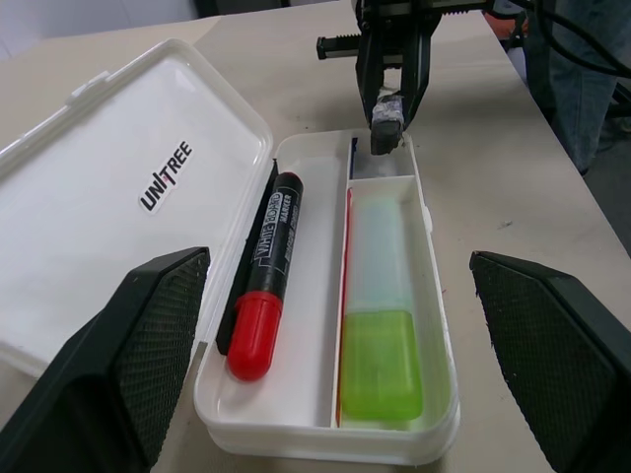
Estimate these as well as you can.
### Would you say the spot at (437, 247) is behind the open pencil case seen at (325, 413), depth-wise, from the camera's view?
yes

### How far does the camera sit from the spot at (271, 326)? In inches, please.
approximately 5.8in

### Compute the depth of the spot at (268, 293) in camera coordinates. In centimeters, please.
approximately 15.4cm

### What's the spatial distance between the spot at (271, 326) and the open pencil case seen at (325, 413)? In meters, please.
approximately 0.037m

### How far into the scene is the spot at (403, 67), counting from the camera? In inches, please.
approximately 8.3in

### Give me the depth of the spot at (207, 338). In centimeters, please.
approximately 14.1cm

